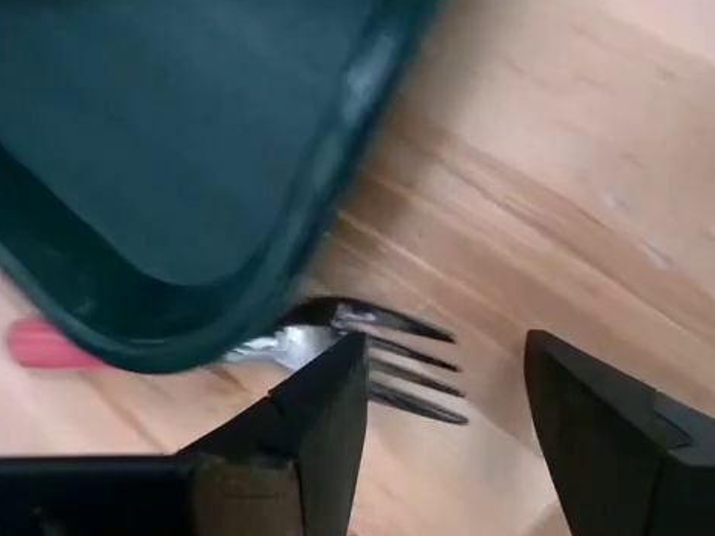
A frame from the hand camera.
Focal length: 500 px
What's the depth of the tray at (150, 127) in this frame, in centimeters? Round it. That's 16 centimeters.
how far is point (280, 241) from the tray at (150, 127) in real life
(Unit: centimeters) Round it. Estimated: 6 centimeters.
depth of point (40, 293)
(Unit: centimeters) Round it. Looks like 16 centimeters.
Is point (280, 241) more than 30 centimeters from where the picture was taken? Nope
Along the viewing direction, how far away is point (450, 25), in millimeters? Close to 108 millimeters.
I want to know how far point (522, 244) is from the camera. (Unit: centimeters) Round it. Somewhere near 11 centimeters.
